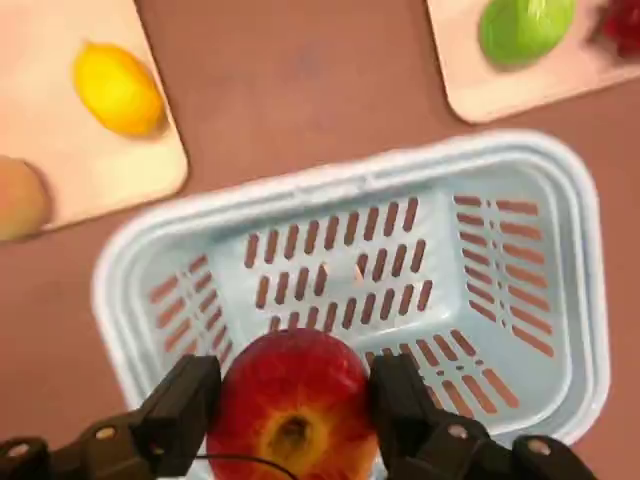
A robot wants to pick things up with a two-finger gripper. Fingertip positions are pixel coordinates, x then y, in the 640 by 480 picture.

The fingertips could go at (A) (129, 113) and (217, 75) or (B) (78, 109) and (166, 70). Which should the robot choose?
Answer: B

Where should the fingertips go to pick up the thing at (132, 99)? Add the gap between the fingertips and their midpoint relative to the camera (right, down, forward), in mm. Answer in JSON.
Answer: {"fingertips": [[84, 112], [162, 70]], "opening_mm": 81, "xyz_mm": [-182, -139, 350]}

